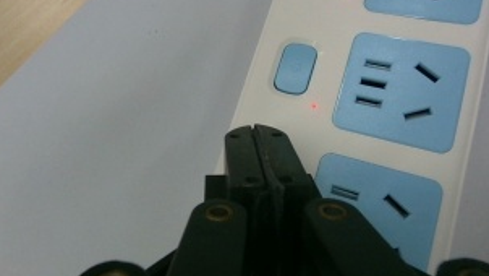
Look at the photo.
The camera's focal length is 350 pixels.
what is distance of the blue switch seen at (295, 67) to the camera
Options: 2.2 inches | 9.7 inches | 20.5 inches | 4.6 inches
4.6 inches
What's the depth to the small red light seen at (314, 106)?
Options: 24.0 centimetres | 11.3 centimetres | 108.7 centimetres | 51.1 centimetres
11.3 centimetres
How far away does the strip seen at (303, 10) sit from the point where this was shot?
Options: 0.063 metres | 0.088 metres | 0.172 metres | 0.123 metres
0.123 metres
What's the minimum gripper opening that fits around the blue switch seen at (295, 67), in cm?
1.1 centimetres.
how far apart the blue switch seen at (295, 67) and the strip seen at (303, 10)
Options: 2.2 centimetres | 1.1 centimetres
2.2 centimetres
